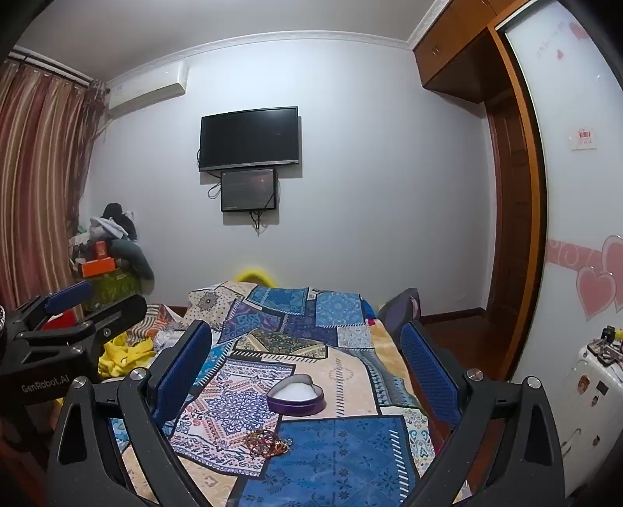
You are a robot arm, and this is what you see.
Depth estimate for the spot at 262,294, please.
About 109.0 centimetres from the camera.
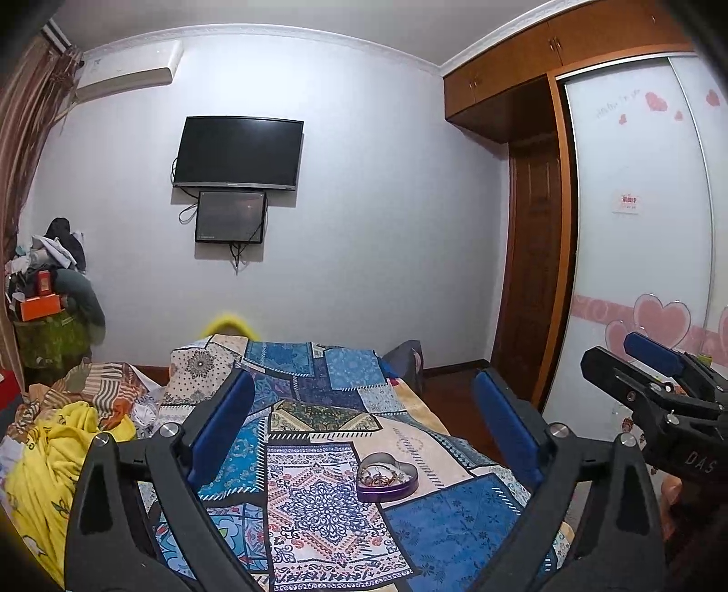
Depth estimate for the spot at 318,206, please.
About 160.9 centimetres from the camera.
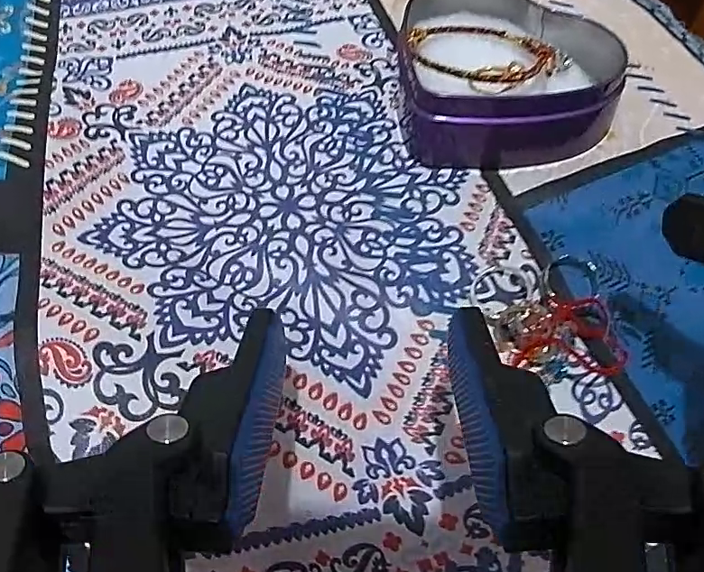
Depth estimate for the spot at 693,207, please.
About 13.0 centimetres from the camera.
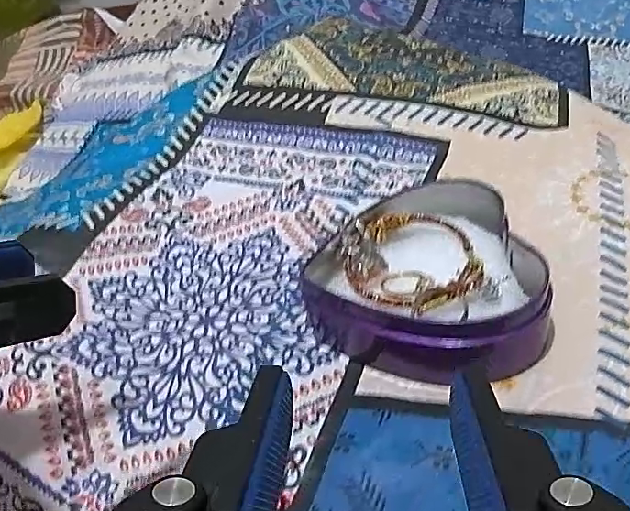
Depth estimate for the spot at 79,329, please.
About 25.8 centimetres from the camera.
